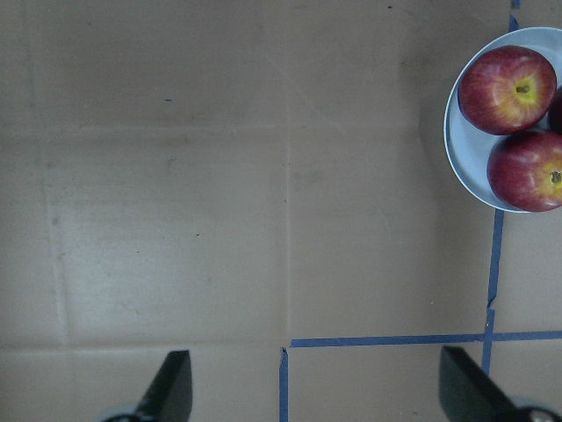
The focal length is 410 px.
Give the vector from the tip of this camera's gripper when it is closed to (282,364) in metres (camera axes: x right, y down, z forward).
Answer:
(-0.015, 0.120, 0.308)

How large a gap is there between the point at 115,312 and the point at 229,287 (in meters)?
0.130

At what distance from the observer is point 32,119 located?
0.409m

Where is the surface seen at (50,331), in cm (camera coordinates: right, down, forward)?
(-26.3, 13.7, 45.1)

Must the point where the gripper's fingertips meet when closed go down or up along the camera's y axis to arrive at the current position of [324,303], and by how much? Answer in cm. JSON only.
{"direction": "down", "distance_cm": 4.7}

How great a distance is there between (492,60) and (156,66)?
31.5cm

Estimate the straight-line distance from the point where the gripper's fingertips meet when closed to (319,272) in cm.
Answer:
29.2

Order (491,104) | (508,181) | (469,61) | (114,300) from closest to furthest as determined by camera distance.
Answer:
(491,104)
(508,181)
(469,61)
(114,300)

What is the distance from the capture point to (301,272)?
1.474 ft

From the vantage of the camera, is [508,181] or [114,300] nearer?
[508,181]

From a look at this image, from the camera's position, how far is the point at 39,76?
1.319 ft

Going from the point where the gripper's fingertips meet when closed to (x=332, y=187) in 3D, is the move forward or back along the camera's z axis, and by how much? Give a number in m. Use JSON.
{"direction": "forward", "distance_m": 0.274}

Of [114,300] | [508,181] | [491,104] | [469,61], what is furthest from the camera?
[114,300]

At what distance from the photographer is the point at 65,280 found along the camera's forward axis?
441 millimetres

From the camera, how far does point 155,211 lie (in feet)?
1.414

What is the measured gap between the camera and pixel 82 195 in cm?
42.5

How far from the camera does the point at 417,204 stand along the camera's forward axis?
0.441 m

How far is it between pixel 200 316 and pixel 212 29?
303mm

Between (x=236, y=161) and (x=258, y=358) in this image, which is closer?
(x=236, y=161)

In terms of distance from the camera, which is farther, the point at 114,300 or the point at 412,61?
the point at 114,300

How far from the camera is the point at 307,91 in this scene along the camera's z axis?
0.415 meters

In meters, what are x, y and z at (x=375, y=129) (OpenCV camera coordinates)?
(0.093, -0.082, 0.425)

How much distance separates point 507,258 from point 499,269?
0.015m

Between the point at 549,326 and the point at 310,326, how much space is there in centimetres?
28.1

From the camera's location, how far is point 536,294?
465mm

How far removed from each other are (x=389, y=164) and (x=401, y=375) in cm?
24.8

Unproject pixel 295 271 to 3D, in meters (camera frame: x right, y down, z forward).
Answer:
(0.010, 0.070, 0.449)
